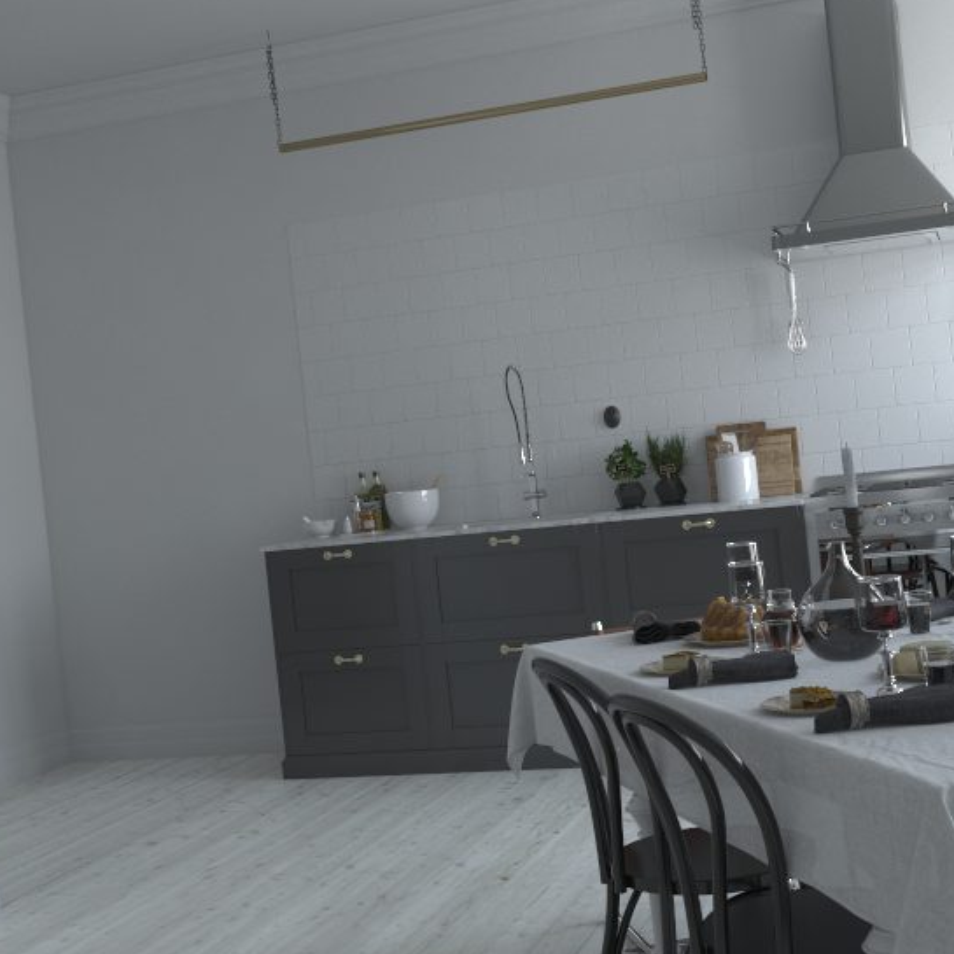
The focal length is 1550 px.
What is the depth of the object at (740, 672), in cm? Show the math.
Edges: (668, 677), (797, 664)
Actual size ~ 25.5 cm
Size in pixels = sqrt((797 - 668)**2 + (677 - 664)**2) = 130 px
Depth = focal length * actual size / size in pixels = 1550 * 25.5 / 130 = 304.0 cm
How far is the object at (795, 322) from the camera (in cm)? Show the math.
Edges: (794, 272), (794, 354)
Actual size ~ 35.4 cm
Size in pixels = 354 - 272 = 82 px
Depth = focal length * actual size / size in pixels = 1550 * 35.4 / 82 = 669.1 cm
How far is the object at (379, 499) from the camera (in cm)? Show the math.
Edges: (374, 469), (382, 529)
Actual size ~ 28.6 cm
Size in pixels = sqrt((382 - 374)**2 + (529 - 469)**2) = 61 px
Depth = focal length * actual size / size in pixels = 1550 * 28.6 / 61 = 726.7 cm
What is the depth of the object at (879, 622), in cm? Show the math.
Edges: (881, 575), (881, 694)
Actual size ~ 20.7 cm
Size in pixels = 694 - 575 = 119 px
Depth = focal length * actual size / size in pixels = 1550 * 20.7 / 119 = 269.6 cm
